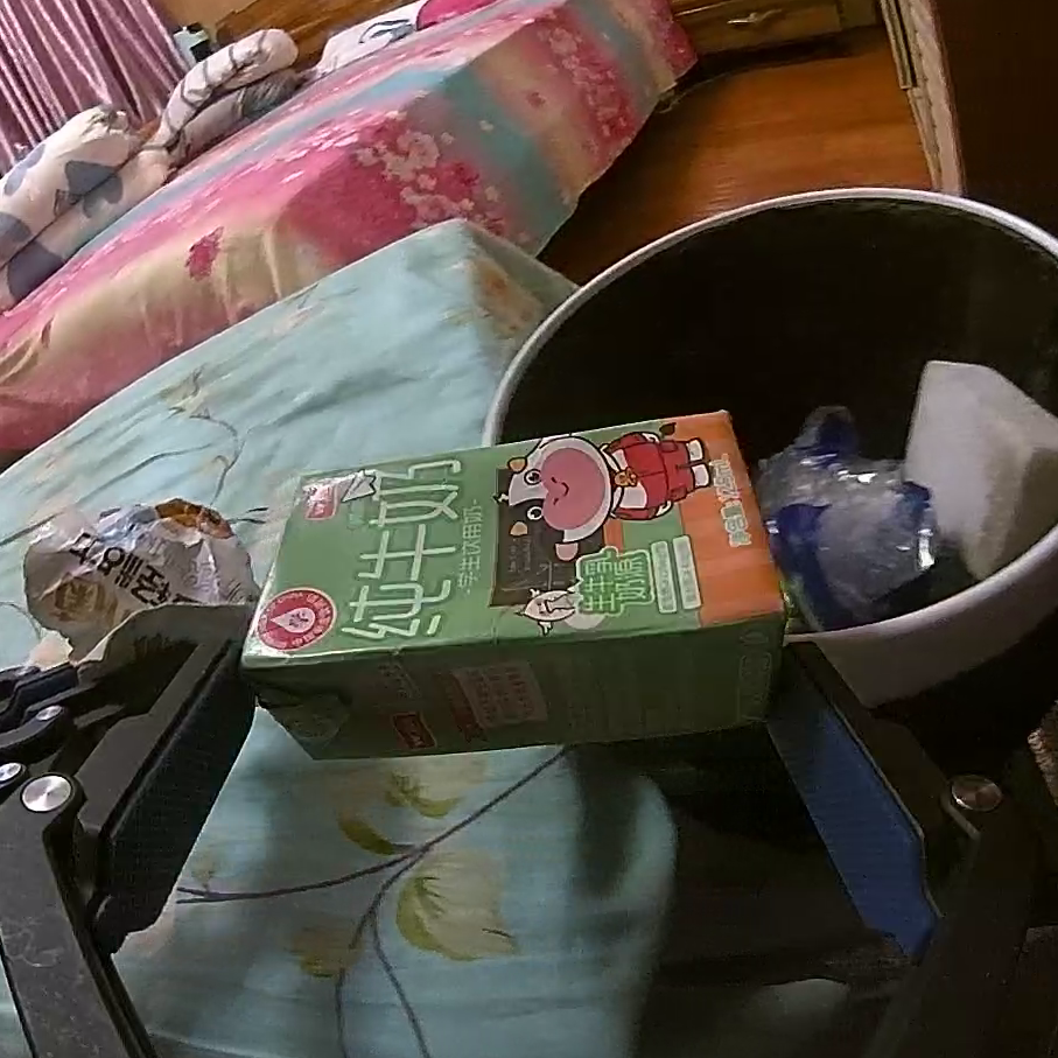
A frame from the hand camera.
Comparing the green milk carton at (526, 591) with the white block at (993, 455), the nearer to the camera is the green milk carton.
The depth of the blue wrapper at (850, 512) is 6.7 inches.
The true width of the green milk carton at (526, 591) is 1.9 inches.
